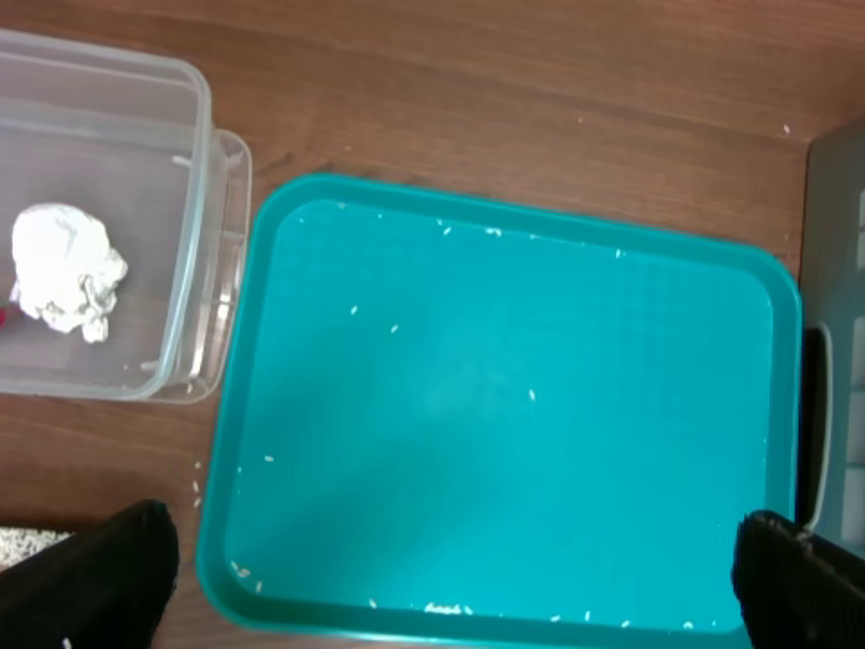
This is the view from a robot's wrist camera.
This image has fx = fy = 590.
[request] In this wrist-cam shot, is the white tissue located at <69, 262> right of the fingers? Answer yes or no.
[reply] No
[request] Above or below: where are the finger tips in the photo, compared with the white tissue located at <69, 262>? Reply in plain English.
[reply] In the photo, the finger tips are below the white tissue located at <69, 262>.
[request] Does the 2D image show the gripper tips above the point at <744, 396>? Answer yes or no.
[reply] No.
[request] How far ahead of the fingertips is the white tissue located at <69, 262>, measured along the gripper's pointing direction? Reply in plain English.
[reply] Looking down the gripper's axis, the fingertips are behind the white tissue located at <69, 262> by 0.260m.
